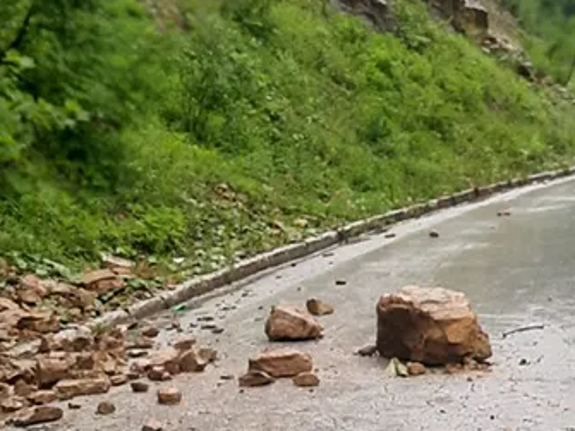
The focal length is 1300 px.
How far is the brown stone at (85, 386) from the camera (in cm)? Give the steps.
Endpoints: (54, 391), (111, 382)
Actual size ≈ 37.9 cm
Size in the image = sqrt((111 - 54)^2 + (391 - 382)^2) = 58 px
Depth = focal length * actual size / size in the image = 1300 * 37.9 / 58 = 849.5 cm
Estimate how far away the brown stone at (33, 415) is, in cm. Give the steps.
Endpoints: (10, 420), (64, 410)
Actual size ≈ 32.6 cm
Size in the image = sqrt((64 - 10)^2 + (420 - 410)^2) = 55 px
Depth = focal length * actual size / size in the image = 1300 * 32.6 / 55 = 770.5 cm
